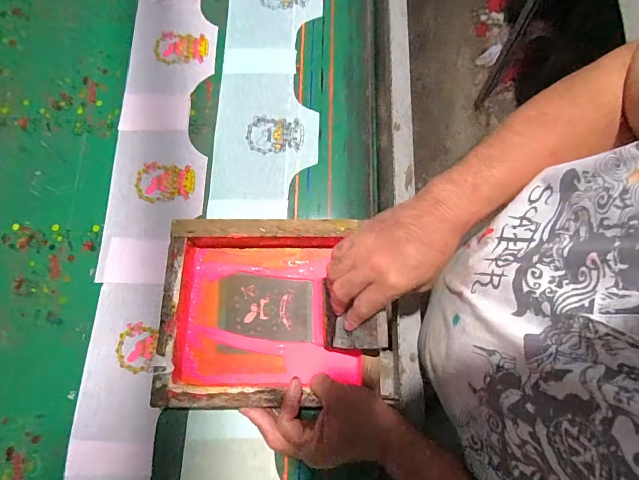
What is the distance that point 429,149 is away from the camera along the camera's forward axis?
1.690 m

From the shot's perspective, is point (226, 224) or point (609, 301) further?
point (226, 224)

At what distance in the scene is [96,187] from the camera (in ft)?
1.846

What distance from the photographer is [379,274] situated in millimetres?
395

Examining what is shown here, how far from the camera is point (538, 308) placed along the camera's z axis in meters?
0.321

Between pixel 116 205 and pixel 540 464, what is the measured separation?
56.5 centimetres

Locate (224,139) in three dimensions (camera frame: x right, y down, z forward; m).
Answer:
(-0.139, -0.148, 0.579)

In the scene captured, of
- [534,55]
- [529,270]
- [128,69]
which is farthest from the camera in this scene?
[534,55]

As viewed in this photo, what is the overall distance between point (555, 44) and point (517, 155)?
58.34 inches

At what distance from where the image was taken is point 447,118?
5.278 ft

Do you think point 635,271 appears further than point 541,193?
No

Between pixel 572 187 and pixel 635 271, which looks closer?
pixel 635 271

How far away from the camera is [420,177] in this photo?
171.6 cm

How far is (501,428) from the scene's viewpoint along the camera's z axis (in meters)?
0.348

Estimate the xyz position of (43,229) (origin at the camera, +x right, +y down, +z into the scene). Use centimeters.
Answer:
(-38.5, -1.4, 55.0)

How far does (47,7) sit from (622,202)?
82.7 centimetres

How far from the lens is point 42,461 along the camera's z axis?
0.474 meters

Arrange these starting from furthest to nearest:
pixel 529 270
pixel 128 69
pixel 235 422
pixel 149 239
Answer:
pixel 128 69 → pixel 149 239 → pixel 235 422 → pixel 529 270

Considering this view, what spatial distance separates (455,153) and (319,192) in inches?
51.17

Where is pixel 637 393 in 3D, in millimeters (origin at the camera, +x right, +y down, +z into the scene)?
(195, 94, 242)

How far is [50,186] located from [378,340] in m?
0.506

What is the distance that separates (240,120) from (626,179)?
0.475 meters

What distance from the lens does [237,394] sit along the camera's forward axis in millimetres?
452
